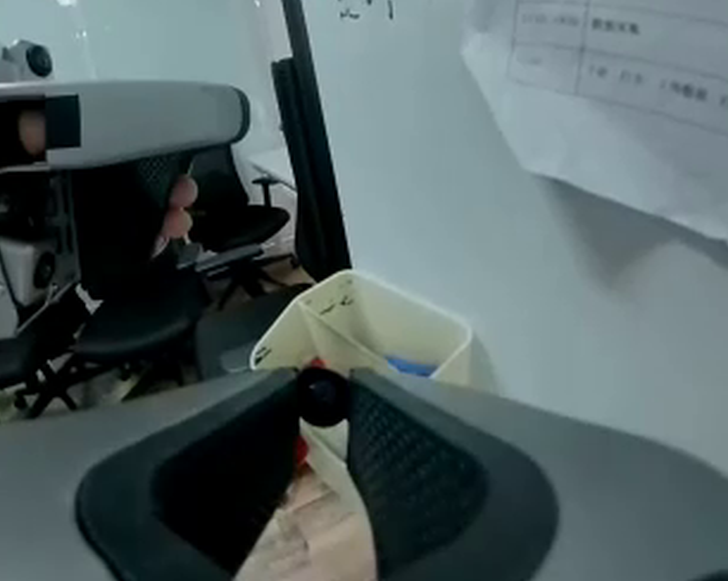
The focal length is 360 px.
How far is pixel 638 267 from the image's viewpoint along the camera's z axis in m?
0.130

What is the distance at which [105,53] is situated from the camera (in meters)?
1.532

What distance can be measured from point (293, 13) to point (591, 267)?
0.754 feet

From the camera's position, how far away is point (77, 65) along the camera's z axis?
148.1cm

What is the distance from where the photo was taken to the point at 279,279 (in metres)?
2.234

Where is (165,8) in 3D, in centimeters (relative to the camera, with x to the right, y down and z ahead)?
(-123.6, -171.3, 157.4)

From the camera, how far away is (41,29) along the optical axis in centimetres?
126.9

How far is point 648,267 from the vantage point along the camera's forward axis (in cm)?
12.7

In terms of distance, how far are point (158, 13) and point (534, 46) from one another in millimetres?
2539

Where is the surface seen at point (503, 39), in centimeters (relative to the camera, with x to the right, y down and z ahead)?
(5.8, -9.5, 11.6)

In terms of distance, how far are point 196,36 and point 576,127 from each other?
2507 mm

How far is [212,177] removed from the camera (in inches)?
76.29

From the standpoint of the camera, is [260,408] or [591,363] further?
[591,363]

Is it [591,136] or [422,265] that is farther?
[422,265]

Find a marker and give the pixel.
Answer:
[327, 396]

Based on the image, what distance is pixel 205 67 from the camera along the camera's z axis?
186.3 centimetres

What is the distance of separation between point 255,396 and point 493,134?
5.46 inches

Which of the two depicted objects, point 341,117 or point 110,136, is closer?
point 110,136
